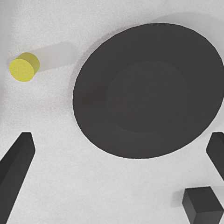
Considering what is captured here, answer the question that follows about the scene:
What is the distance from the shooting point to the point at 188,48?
7.40 inches

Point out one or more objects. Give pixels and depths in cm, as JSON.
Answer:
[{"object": "cylinder", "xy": [24, 67], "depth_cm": 17.5}, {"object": "plate", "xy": [149, 91], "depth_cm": 21.8}, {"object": "cube", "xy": [202, 205], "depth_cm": 29.7}]

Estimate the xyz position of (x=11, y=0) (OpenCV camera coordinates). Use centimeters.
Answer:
(-8.9, -9.8, 16.6)

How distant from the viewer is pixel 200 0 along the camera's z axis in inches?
6.99

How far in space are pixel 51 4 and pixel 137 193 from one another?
0.30 m

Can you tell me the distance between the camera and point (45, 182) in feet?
0.97

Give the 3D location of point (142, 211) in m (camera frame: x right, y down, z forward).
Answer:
(0.056, 0.183, 0.353)

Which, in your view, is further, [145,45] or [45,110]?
[45,110]

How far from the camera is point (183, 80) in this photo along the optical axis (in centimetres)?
21.4

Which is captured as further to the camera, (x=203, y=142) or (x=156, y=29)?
(x=203, y=142)

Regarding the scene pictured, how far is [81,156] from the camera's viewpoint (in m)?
0.27

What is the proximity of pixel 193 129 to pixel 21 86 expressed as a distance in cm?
21.1

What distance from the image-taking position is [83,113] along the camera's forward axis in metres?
0.22

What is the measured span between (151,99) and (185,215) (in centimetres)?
27.1

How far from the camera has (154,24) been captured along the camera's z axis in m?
0.17

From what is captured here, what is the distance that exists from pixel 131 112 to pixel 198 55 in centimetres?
9.3

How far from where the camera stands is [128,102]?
0.22m
